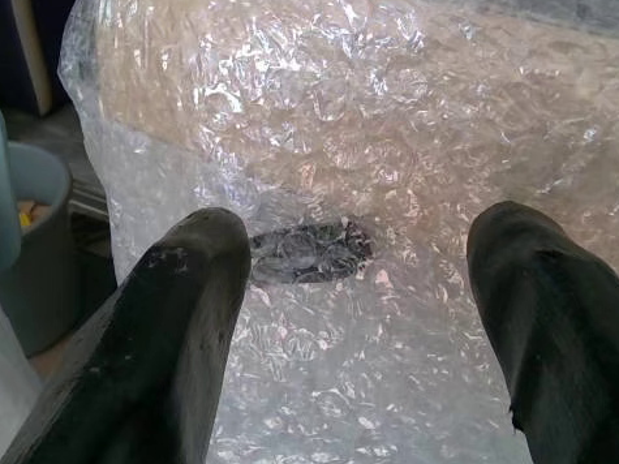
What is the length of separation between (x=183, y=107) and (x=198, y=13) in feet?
0.08

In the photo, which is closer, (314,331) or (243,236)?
(243,236)

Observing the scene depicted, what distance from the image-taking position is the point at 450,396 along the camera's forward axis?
13.7 cm

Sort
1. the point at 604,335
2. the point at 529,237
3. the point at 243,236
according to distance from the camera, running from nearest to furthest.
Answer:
the point at 604,335 → the point at 529,237 → the point at 243,236

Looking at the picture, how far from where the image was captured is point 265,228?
13.7cm

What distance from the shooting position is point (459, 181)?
0.373 ft

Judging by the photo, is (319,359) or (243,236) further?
(319,359)

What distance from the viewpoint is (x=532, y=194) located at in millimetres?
108

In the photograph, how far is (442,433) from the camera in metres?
0.14

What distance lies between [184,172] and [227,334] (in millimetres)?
64

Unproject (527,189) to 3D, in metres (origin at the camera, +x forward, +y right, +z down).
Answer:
(0.108, 0.046, -0.009)

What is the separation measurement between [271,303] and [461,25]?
86mm

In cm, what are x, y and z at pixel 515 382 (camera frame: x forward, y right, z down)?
(8.2, 3.2, 2.3)

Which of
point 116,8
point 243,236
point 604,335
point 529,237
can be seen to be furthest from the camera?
point 116,8

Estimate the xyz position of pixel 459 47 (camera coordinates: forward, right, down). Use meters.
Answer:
(0.107, 0.031, -0.038)

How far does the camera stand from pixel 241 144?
0.13 m

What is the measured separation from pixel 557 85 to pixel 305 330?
0.288 ft

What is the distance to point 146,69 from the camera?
14.3cm

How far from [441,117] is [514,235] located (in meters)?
0.04

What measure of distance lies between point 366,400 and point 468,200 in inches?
2.63

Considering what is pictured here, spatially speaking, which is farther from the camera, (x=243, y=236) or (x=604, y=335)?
(x=243, y=236)

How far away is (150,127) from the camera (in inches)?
5.86

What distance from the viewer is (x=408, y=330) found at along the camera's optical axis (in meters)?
0.13
